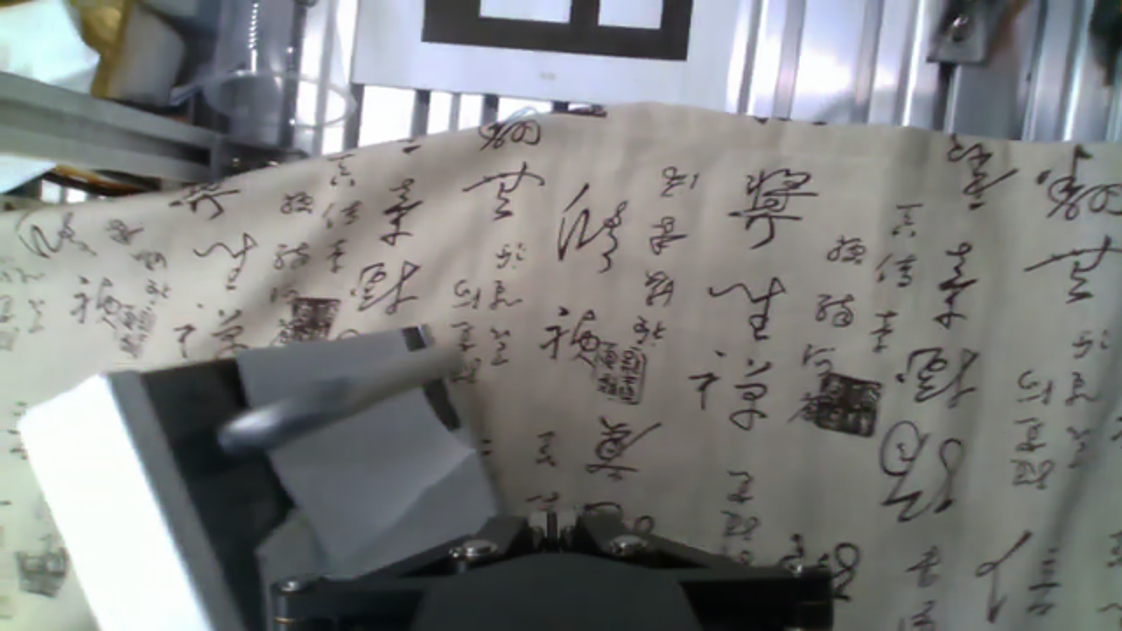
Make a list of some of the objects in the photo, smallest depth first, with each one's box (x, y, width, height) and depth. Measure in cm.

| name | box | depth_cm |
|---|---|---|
| calligraphy print cloth | [0, 105, 1122, 524] | 40.7 |
| clear plastic cup | [203, 0, 151, 154] | 45.8 |

